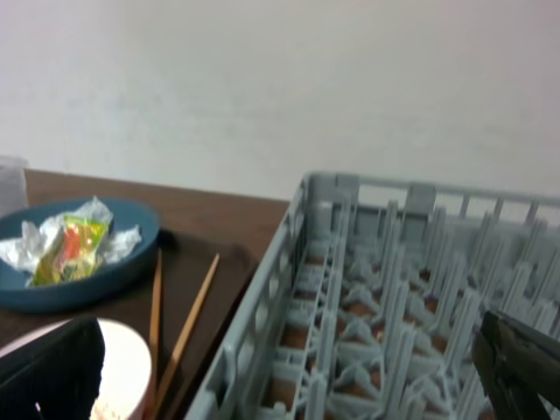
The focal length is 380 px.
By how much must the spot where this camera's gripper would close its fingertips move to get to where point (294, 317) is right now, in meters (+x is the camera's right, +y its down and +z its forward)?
(0.014, 0.072, 0.278)

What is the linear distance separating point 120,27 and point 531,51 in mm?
600

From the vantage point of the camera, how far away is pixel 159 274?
0.440 metres

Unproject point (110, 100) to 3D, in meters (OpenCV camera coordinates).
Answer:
(-0.292, -0.188, 0.651)

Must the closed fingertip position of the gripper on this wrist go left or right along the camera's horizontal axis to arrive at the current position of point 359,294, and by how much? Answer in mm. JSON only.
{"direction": "right", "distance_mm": 85}

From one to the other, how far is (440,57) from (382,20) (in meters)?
0.096

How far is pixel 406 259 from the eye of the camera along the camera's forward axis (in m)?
0.477

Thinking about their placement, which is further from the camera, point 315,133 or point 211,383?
point 315,133

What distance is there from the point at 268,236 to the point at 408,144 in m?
0.255

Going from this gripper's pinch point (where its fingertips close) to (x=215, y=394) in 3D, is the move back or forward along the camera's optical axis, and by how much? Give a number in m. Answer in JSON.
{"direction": "forward", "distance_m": 0.110}

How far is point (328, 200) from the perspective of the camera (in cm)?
50.8

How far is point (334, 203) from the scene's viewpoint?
50.9 centimetres

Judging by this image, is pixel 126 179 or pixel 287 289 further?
pixel 126 179

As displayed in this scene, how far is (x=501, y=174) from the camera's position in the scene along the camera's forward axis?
56.5 centimetres

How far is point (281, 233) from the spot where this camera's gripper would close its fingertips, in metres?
0.252

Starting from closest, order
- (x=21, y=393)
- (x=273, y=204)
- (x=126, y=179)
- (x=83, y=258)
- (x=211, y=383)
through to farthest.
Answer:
(x=21, y=393)
(x=211, y=383)
(x=83, y=258)
(x=273, y=204)
(x=126, y=179)

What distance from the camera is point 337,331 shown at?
36.2cm

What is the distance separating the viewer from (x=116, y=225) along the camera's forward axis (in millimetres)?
510

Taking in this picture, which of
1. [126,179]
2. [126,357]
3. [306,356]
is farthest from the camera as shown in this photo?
[126,179]

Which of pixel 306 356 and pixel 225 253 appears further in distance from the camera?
pixel 225 253

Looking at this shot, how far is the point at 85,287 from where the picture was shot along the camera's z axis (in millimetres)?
363

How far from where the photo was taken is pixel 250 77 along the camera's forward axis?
23.03 inches

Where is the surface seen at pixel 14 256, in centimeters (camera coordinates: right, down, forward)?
(-29.2, 5.1, 41.5)

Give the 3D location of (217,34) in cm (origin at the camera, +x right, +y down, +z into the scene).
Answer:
(-9.4, -26.5, 56.9)

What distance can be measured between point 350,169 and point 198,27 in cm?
32.0

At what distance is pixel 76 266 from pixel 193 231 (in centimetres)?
16.6

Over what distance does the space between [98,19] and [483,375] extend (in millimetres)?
698
